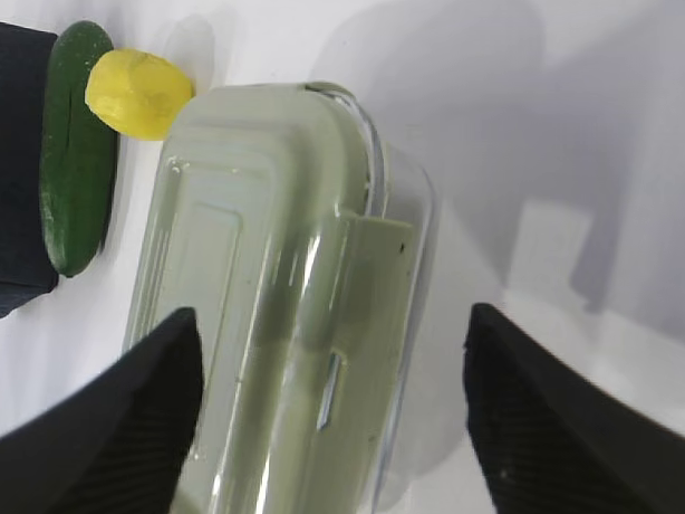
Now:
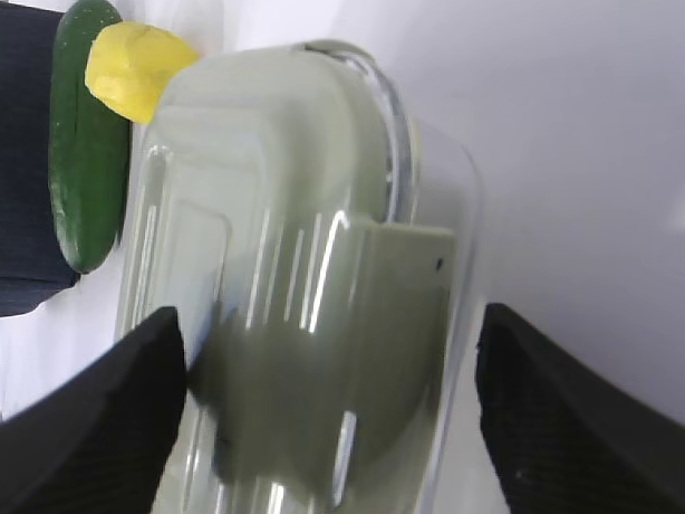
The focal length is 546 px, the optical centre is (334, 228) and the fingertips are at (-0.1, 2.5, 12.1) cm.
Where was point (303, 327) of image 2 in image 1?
[302, 292]
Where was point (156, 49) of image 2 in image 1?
[154, 75]
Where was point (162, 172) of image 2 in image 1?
[178, 179]
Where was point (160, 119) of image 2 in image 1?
[176, 136]
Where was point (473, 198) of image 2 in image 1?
[428, 204]
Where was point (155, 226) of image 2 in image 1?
[170, 224]
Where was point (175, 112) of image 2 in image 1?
[192, 131]
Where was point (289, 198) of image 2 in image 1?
[293, 200]
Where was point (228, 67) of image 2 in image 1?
[242, 98]
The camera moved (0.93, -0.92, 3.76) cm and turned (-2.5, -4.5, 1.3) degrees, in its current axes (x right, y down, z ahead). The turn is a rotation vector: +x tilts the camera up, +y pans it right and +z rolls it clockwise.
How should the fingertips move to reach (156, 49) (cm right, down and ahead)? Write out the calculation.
In image 1: (154, 75)
Lens distortion: small
Corrected for the turn = (154, 75) rotated by (2.5, 4.5, -1.3) degrees = (195, 56)
Parallax in x = 195 − 156 = 39 px
Pixels from centre = 195 − 334 = -139 px
Depth = (focal length × move right − pixels from centre × move ahead) ÷ parallax = (546 × 0.93 − (-139) × 3.76) ÷ 39 = (507.78 − (-522.64)) ÷ 39 = 1030.42 ÷ 39 = 26.4 cm
Right of the camera ≈ -8.5 cm
Down from the camera ≈ -8.5 cm
Offset = (right, down, depth) − fingertips = (-8.5, -8.5, 26.4) − (-0.1, 2.5, 12.1) = (-8.4, -11.0, 14.3) cm
Between the fingers? no
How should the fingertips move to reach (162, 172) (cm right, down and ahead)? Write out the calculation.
In image 1: (178, 179)
Lens distortion: small
Corrected for the turn = (178, 179) rotated by (2.5, 4.5, -1.3) degrees = (222, 159)
Parallax in x = 222 − 162 = 60 px
Pixels from centre = 222 − 334 = -112 px
Depth = (focal length × move right − pixels from centre × move ahead) ÷ parallax = (546 × 0.93 − (-112) × 3.76) ÷ 60 = (507.78 − (-421.12)) ÷ 60 = 928.9 ÷ 60 = 15.5 cm
Right of the camera = (x − centre x) × depth ÷ focal length = (162 − 334) × 15.5 ÷ 546 = -4.9 cm
Down from the camera = (y − centre y) × depth ÷ focal length = (172 − 228) × 15.5 ÷ 546 = -1.6 cm
Offset = (right, down, depth) − fingertips = (-4.9, -1.6, 15.5) − (-0.1, 2.5, 12.1) = (-4.8, -4.1, 3.4) cm
Between the fingers? no
